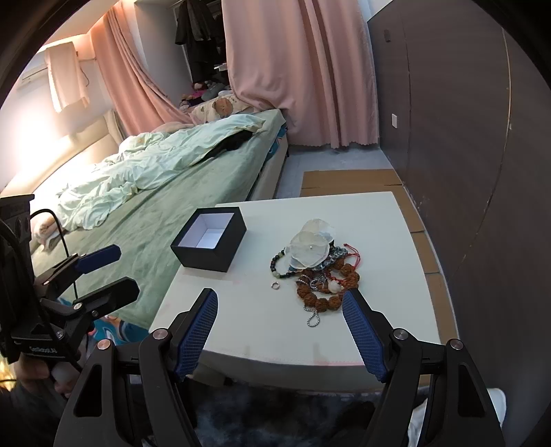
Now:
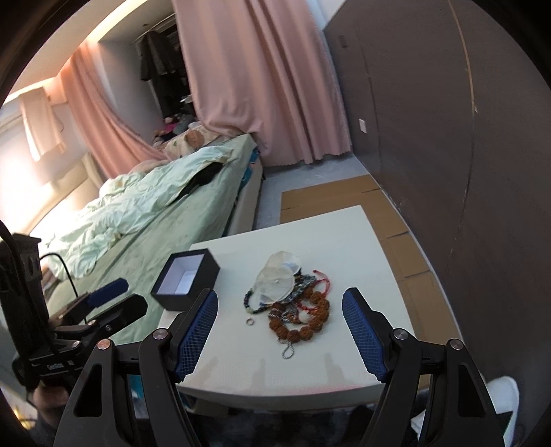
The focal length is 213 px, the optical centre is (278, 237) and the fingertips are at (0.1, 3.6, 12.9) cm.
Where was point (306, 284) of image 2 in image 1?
[338, 255]
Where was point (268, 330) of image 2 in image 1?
[295, 296]
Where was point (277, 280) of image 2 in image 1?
[311, 246]
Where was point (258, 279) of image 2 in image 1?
[292, 242]
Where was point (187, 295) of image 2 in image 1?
[213, 250]
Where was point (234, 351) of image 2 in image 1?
[256, 315]
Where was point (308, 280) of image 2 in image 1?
[339, 251]
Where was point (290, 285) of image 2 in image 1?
[324, 253]
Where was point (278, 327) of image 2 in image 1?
[307, 294]
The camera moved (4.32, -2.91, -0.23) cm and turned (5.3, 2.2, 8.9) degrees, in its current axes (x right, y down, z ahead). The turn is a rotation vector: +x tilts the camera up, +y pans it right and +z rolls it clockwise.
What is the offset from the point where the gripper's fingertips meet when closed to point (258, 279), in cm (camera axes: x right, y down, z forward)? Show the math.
Match in image 1: (292, 242)
Lens distortion: small
Corrected for the turn = (292, 242) rotated by (-5.3, -2.2, -8.9) degrees = (286, 260)
Disparity in x = 286 − 258 = 28 px
Pixels from centre = 286 − 278 = 8 px
Depth = (focal length × move right − pixels from centre × move ahead) ÷ disparity = (213 × 4.32 − 8 × (-0.23)) ÷ 28 = (920.16 − (-1.84)) ÷ 28 = 922 ÷ 28 = 32.9 cm
Right of the camera = (x − centre x) × depth ÷ focal length = (258 − 278) × 32.9 ÷ 213 = -3.1 cm
Down from the camera = (y − centre y) × depth ÷ focal length = (279 − 237) × 32.9 ÷ 213 = 6.5 cm
From the fingertips = (right, down, depth) − fingertips = (-3.1, 6.5, 32.9) − (0.1, 3.6, 12.9) = (-3.2, 2.9, 20.0) cm
Is that point where the fingertips would close? no
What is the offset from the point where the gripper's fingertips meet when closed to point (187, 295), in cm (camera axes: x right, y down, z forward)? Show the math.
Match in image 1: (213, 250)
Lens distortion: too large to triangulate
Depth ≈ 32.0 cm
Right of the camera ≈ -15.0 cm
Down from the camera ≈ 9.7 cm
From the fingertips = (right, down, depth) − fingertips = (-15.0, 9.7, 32.0) − (0.1, 3.6, 12.9) = (-15.1, 6.1, 19.1) cm
Is that point where the fingertips would close? no
